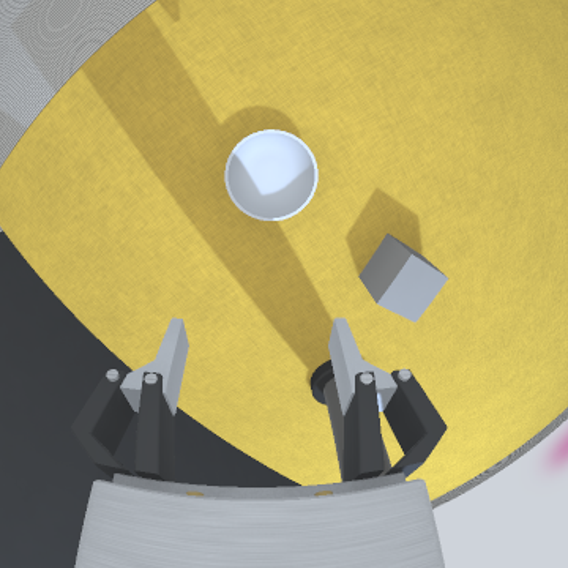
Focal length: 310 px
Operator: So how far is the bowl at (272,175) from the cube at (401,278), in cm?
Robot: 16.6 centimetres.
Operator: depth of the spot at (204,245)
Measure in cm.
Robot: 32.7 centimetres.
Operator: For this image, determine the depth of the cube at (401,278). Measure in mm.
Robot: 300 millimetres.
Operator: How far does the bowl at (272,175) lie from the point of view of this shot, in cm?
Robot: 29.5 centimetres.
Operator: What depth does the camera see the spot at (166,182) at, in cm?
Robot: 29.0 centimetres.
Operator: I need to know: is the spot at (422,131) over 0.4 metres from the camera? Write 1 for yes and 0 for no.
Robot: 0
